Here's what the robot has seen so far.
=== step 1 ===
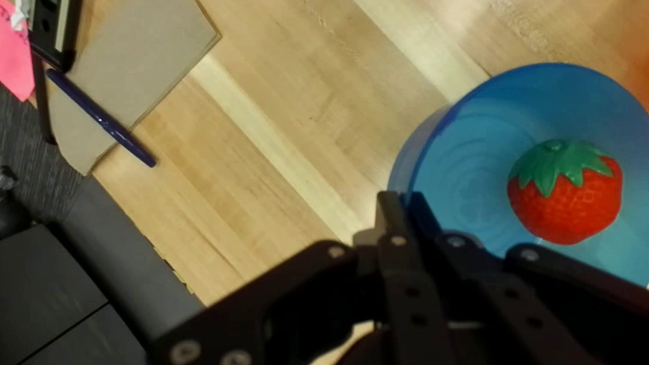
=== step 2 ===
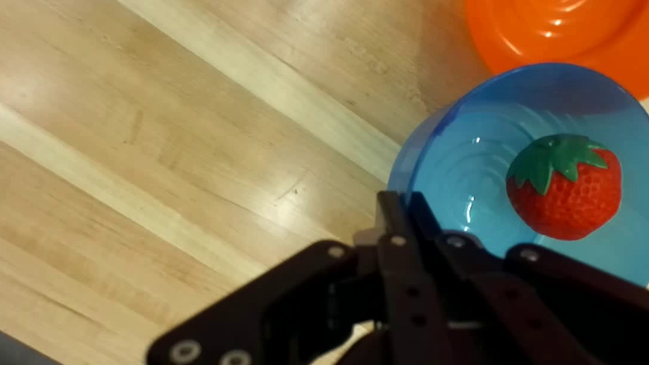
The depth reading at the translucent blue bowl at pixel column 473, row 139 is 0.204 m.
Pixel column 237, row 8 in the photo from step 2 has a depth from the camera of 0.253 m.
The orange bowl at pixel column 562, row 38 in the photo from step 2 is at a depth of 0.239 m.
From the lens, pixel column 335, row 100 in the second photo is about 0.270 m away.
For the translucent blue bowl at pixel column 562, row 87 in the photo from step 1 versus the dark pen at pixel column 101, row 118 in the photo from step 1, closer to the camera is the translucent blue bowl.
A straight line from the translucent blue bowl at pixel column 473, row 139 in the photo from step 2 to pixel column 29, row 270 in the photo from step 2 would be 0.363 m long.
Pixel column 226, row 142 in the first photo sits 0.368 m from the camera.
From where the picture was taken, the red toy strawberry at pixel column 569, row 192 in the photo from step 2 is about 0.180 m away.
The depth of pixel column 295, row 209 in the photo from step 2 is 0.309 m.
